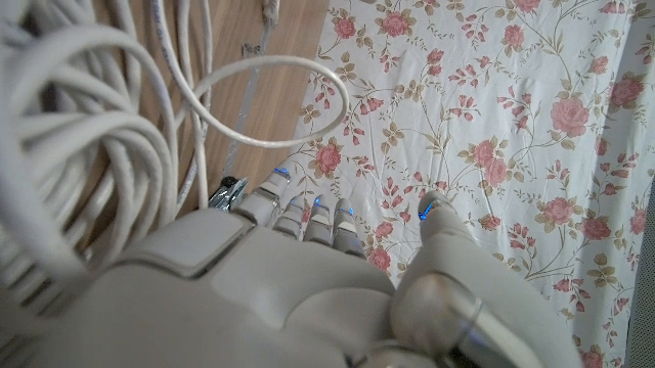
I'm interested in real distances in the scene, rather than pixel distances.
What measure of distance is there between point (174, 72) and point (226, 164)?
11.9 cm

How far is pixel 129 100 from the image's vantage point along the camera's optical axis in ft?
0.323

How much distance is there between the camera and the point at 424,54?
532mm

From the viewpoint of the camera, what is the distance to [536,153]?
1.711 feet

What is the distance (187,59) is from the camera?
0.452 ft

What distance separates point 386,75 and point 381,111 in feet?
0.267

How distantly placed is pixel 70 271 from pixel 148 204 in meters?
0.074

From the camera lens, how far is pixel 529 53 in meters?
0.531

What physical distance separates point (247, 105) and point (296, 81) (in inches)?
8.05

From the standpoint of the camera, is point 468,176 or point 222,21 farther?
point 468,176

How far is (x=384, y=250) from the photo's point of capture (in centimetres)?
51.6

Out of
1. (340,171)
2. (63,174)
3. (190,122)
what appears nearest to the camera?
(63,174)

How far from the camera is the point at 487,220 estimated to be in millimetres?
522

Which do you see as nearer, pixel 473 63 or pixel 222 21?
pixel 222 21

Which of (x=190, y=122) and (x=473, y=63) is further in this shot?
(x=473, y=63)

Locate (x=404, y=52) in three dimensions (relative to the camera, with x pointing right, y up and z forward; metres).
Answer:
(0.170, 0.302, 0.532)

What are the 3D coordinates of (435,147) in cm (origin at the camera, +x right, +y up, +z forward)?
(23.9, 9.5, 52.5)

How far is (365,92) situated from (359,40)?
0.116 m

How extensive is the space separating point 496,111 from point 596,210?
31.8 centimetres

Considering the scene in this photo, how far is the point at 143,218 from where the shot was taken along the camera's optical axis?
0.398 ft

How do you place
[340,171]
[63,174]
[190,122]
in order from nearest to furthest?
1. [63,174]
2. [190,122]
3. [340,171]

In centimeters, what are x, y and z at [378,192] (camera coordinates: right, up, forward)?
(10.6, -0.1, 52.0)

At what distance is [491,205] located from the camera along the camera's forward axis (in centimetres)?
52.3
